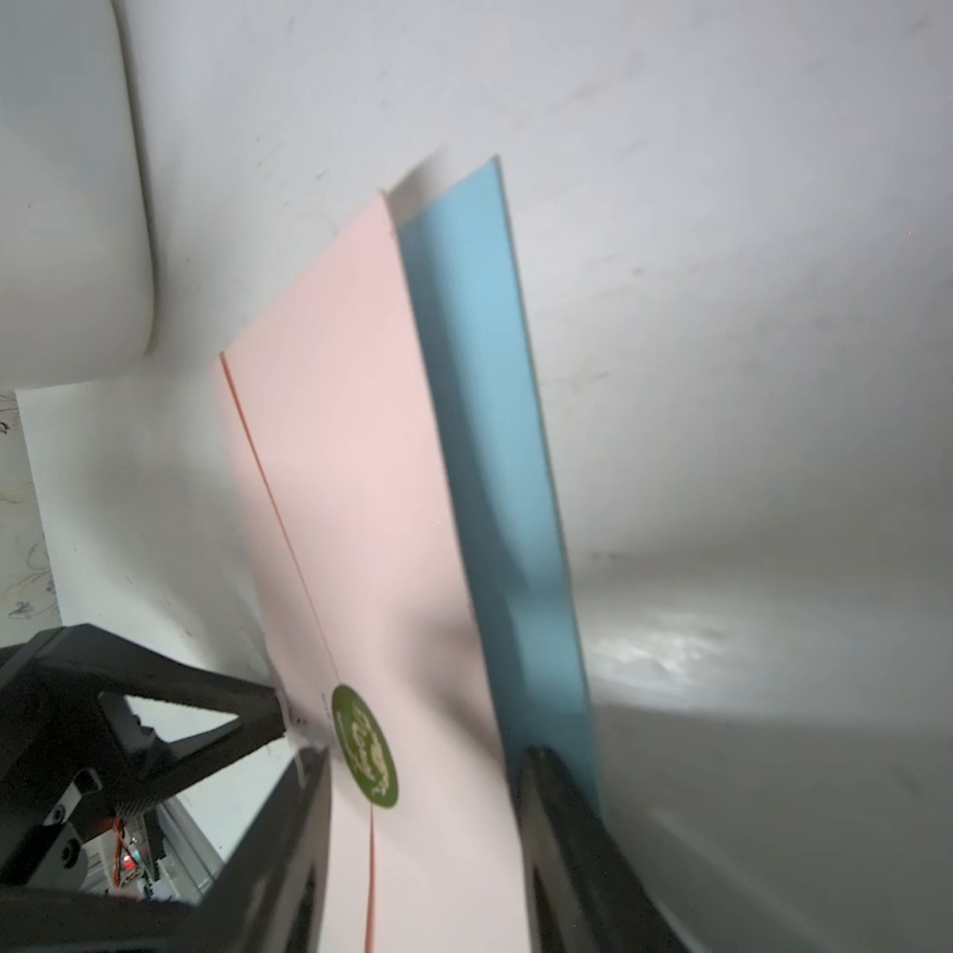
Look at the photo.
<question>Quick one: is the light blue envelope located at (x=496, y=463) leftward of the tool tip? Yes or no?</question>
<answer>no</answer>
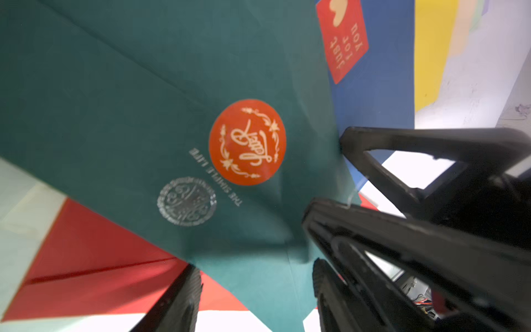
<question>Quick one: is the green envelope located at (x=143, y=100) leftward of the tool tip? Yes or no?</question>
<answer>yes</answer>
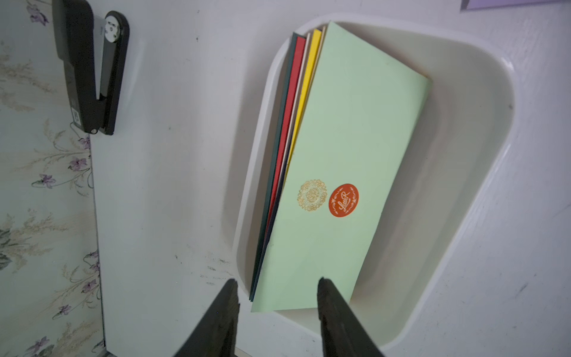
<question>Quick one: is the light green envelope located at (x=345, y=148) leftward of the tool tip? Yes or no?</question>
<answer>no</answer>
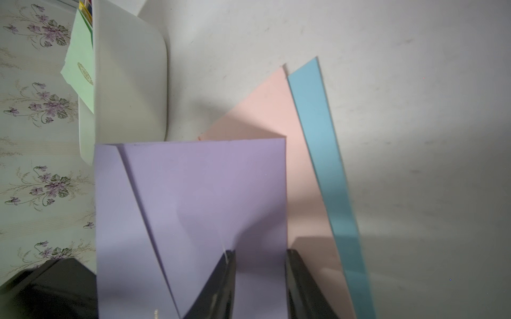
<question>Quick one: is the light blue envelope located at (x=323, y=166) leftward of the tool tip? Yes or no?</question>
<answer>no</answer>
